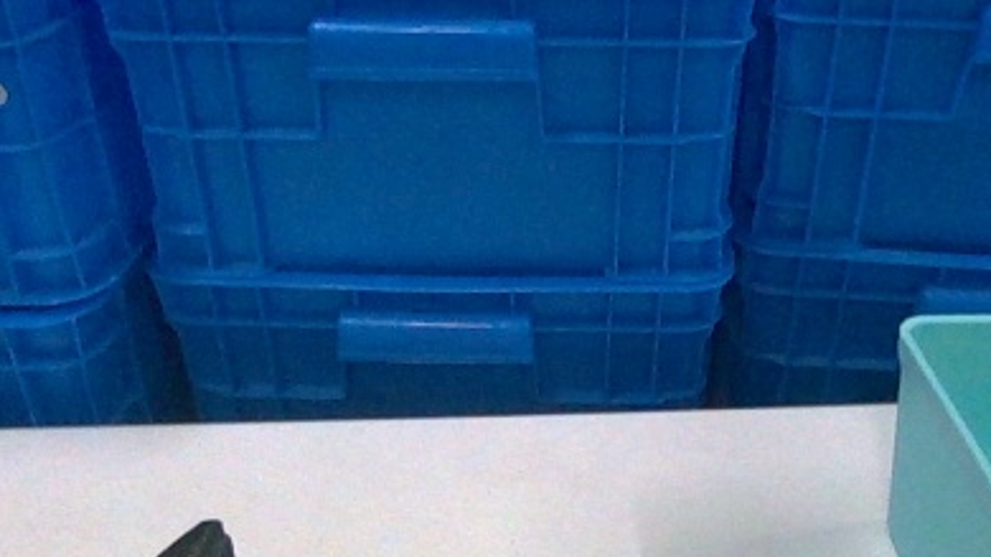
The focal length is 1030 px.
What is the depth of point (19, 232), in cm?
49.1
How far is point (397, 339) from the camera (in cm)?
54.0
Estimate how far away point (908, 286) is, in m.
0.576
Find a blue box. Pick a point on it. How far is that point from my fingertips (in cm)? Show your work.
Where the fingertips would meet: pixel (662, 537), depth: about 10.0 cm
Blue box: pixel (524, 118), depth: about 49.3 cm
Ahead = object depth - fingertip depth = 49.3 - 10.0 = 39.3 cm
Right of the fingertips: about -3.2 cm
Down from the fingertips: about -11.2 cm
Total distance = sqrt(ahead^2 + right^2 + down^2) = sqrt(39.3^2 + (-3.2)^2 + (-11.2)^2) = 41.0 cm
